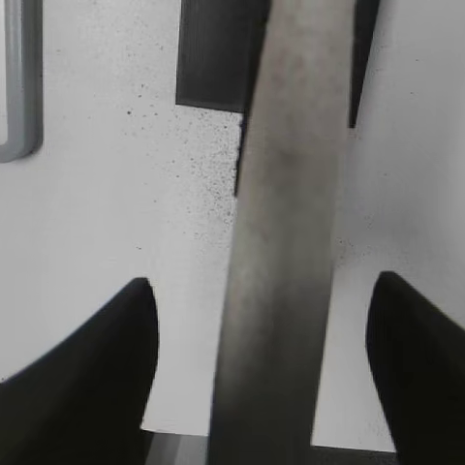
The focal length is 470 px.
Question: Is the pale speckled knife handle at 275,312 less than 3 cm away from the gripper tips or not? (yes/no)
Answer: no

